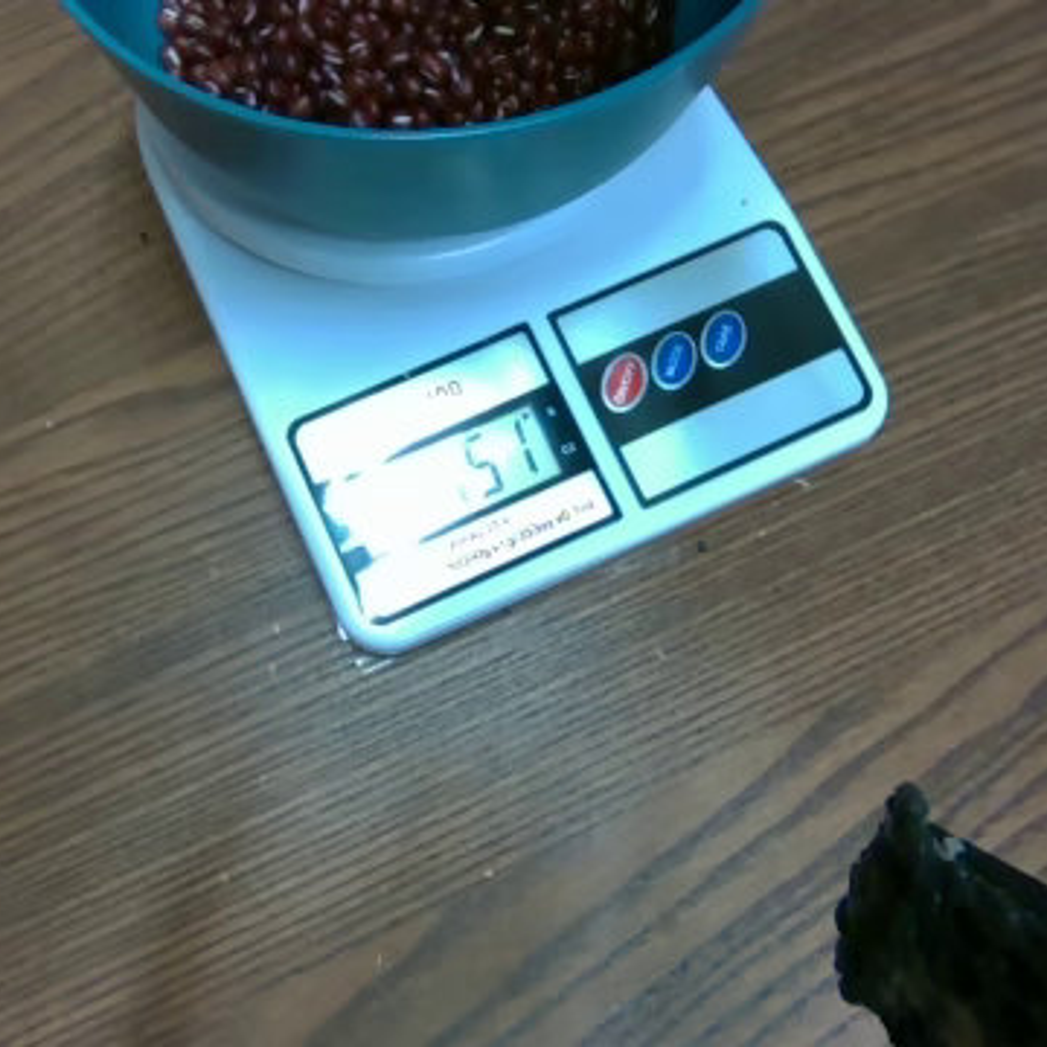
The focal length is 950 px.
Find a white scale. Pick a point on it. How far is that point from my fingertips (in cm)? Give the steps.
Where the fingertips would meet: pixel (413, 860), depth ≈ 9.5 cm
White scale: pixel (530, 388), depth ≈ 23.9 cm
Ahead = object depth − fingertip depth = 23.9 − 9.5 = 14.4 cm
Right of the fingertips ≈ 2.8 cm
Down from the fingertips ≈ -6.9 cm
Straight-line distance = √(ahead² + right² + down²) = √(14.4² + 2.8² + (-6.9)²) = 16.2 cm
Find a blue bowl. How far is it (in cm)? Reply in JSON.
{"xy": [460, 178], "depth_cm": 18.1}
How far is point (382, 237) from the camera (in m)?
0.216
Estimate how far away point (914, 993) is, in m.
0.089
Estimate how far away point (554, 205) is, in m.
0.210
